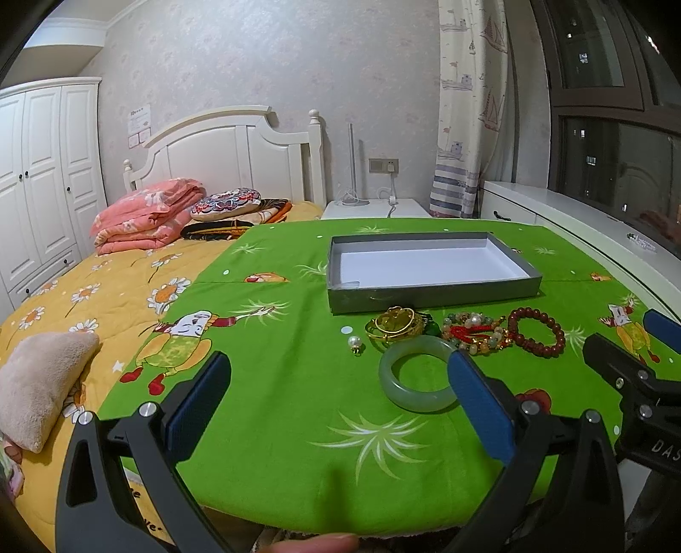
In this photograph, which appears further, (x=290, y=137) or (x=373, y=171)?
(x=373, y=171)

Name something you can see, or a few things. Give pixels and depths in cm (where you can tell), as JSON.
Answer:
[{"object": "grey box", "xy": [429, 293], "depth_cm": 28.7}, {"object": "green bangle", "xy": [419, 375]}]

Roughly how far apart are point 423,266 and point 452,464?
294 millimetres

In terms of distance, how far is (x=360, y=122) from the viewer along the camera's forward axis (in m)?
1.310

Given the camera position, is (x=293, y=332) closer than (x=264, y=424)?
No

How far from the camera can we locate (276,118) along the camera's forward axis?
4.312 ft

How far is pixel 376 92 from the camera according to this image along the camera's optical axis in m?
1.215

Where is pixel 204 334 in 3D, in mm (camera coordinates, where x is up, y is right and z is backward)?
(-65, -161, -277)

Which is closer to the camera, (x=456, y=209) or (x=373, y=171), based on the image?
(x=456, y=209)

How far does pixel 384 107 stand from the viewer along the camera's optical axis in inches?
49.45

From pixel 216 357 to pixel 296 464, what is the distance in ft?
0.364

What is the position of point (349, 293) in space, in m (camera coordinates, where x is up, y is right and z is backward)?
(-0.015, 0.010, -0.286)

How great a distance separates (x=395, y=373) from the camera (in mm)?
221

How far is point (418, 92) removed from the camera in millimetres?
1192

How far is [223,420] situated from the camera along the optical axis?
0.180 meters

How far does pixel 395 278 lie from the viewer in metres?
0.358

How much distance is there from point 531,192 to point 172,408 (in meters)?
1.093

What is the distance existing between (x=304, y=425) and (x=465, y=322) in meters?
0.188
